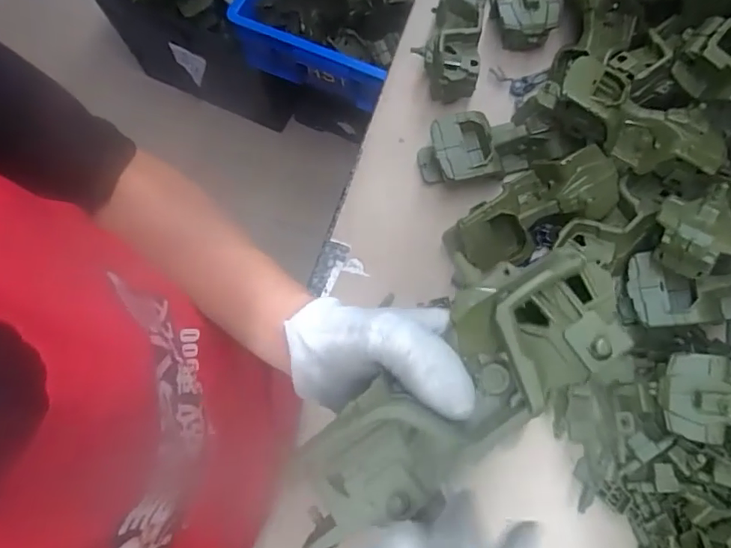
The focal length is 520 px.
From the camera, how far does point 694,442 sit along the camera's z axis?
474 mm

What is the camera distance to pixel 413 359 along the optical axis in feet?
0.81

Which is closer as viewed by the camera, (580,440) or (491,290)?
(491,290)

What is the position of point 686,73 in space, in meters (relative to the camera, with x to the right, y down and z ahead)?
(0.320, -0.199, 0.476)

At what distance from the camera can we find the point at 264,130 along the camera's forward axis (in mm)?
1437

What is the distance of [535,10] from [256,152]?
1.04 metres

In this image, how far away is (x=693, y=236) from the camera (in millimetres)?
444

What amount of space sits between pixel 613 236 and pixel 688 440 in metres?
0.20

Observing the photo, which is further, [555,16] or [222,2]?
[222,2]

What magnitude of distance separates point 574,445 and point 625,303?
15.5 cm

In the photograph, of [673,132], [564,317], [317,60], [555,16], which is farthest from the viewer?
[317,60]

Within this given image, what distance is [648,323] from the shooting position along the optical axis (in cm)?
50.2

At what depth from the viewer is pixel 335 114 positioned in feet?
4.24

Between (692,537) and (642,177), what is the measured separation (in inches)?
13.34

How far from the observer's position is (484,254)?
0.55 meters

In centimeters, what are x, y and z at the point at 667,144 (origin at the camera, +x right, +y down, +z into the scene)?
(30.0, -12.8, 48.2)

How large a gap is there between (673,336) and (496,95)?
0.35 m

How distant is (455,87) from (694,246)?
30.6 centimetres

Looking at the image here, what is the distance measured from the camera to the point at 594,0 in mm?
524

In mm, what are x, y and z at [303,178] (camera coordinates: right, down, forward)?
(-176, -281, 1505)

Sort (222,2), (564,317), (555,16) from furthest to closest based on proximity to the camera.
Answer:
(222,2)
(555,16)
(564,317)

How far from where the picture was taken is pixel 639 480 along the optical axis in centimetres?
48.9
